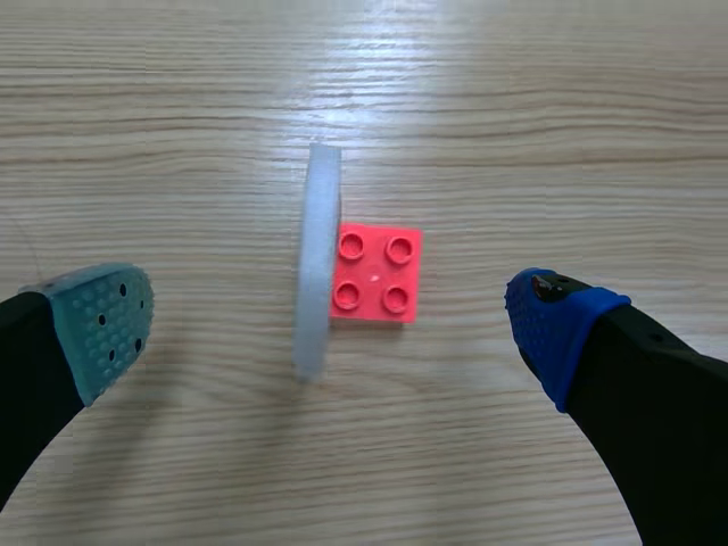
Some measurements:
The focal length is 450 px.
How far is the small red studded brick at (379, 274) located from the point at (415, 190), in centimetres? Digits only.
4.5
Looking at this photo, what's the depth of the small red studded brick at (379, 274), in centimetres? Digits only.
15.3
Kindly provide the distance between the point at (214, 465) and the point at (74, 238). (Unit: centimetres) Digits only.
9.7
